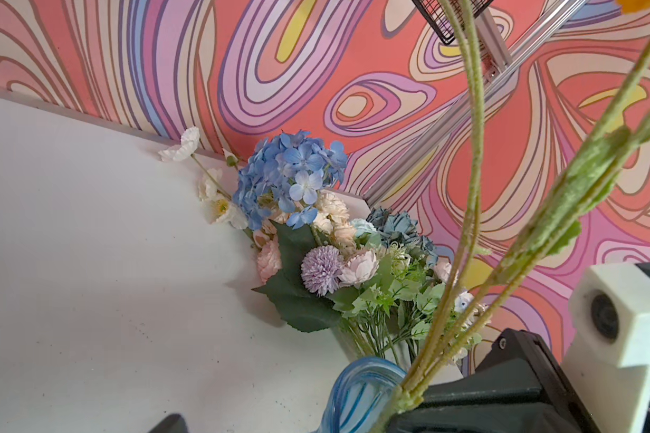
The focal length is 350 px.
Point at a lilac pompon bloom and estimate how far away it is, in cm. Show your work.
Location: (323, 260)
Opposite edges: (301, 266), (339, 273)
Apparent size = √((339 − 301)² + (273 − 266)²) = 39 px
Actual size ≈ 5.1 cm
Depth = focal length × actual size ÷ apparent size = 350 × 5.1 ÷ 39 = 45.8 cm
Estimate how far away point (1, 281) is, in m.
0.290
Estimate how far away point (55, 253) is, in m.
0.330
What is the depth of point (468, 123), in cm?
86.2
